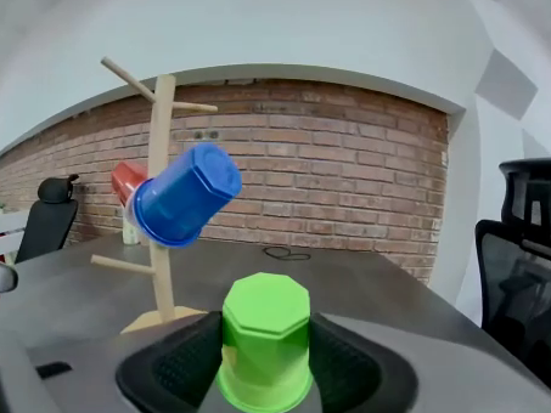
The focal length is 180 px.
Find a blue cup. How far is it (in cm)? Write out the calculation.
Position in the image: (173, 204)
Edges: (167, 168), (206, 222)
Size in the image = sqrt((206 - 167)^2 + (222 - 168)^2) = 67 px
True size ≈ 5.1 cm
Depth = focal length * true size / size in the image = 180 * 5.1 / 67 = 13.7 cm
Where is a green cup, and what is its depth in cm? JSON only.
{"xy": [265, 377], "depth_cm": 9.8}
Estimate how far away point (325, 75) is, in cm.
54.8
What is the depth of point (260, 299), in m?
0.105
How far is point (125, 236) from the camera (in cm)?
61.2
